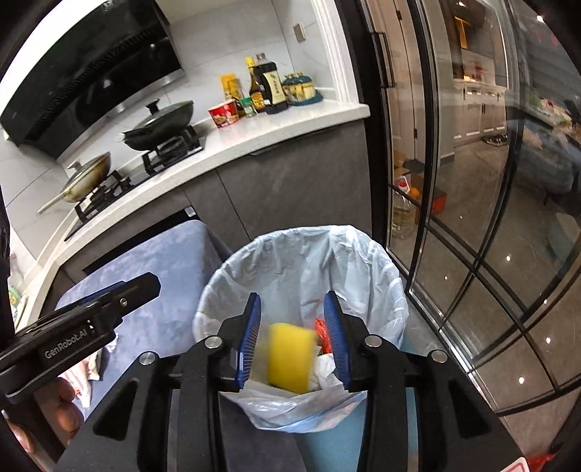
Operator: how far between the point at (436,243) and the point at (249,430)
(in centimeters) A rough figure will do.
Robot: Estimated: 77cm.
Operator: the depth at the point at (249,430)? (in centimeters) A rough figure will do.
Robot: Approximately 20cm.
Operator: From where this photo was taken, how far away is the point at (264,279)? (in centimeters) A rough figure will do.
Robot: That's 37cm.
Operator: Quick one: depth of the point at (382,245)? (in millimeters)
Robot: Around 1106mm.
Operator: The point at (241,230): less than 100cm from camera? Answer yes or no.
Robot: Yes
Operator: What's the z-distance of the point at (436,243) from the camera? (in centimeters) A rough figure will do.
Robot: Somewhere near 68cm.
